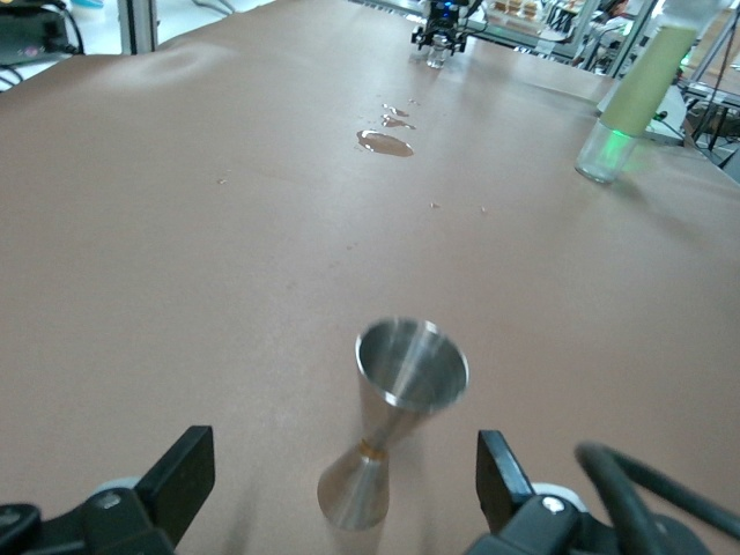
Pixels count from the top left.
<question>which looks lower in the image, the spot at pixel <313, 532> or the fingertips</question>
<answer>the spot at pixel <313, 532></answer>
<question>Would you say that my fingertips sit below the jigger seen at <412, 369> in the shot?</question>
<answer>yes</answer>
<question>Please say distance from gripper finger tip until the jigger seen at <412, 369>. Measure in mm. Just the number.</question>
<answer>52</answer>
